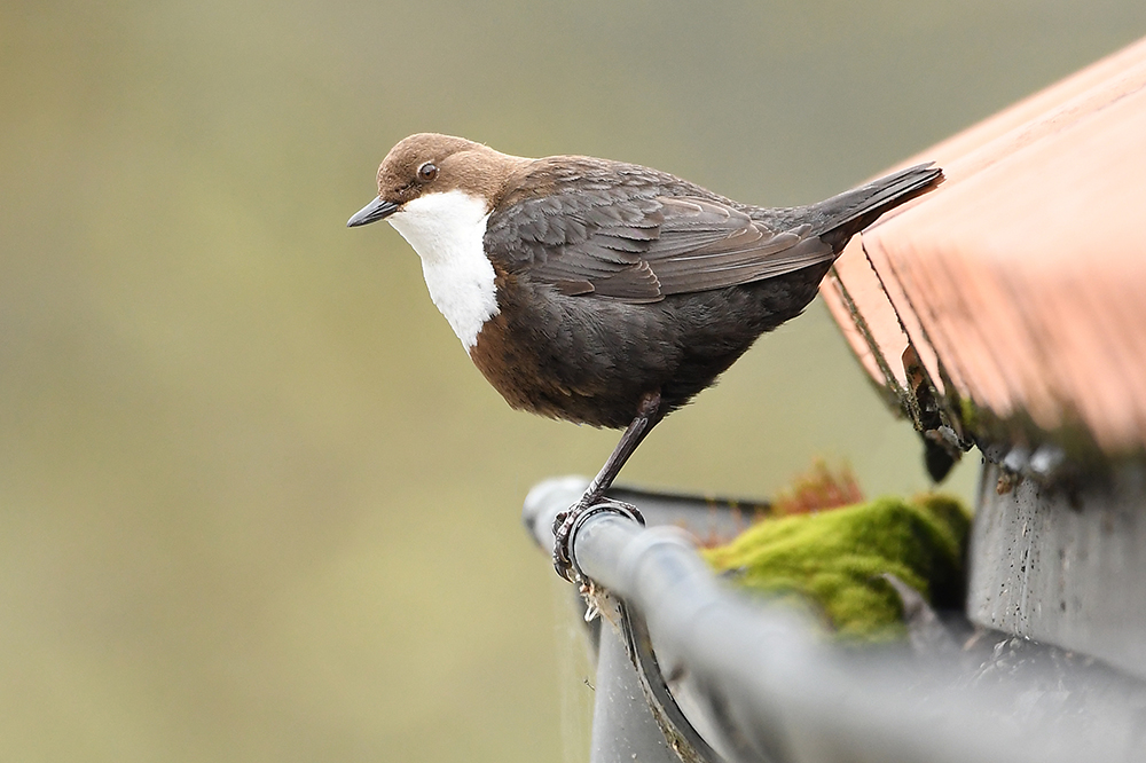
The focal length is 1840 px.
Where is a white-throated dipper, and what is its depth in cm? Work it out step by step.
Position in the image: (607, 275)
Opposite edges: (351, 225), (814, 289)
Apparent size = sqrt((814 - 351)^2 + (289 - 225)^2) = 467 px
Physical size: about 15.0 cm
Depth = focal length * physical size / apparent size = 1840 * 15.0 / 467 = 59.1 cm
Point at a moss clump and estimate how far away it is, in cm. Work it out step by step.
Position in the image: (856, 559)
Opposite edges: (714, 566), (964, 555)
Apparent size = sqrt((964 - 714)^2 + (566 - 555)^2) = 250 px
Physical size: about 6.7 cm
Depth = focal length * physical size / apparent size = 1840 * 6.7 / 250 = 49.3 cm
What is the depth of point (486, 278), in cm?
59.7
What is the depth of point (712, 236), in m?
0.58
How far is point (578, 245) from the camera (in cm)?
59.4
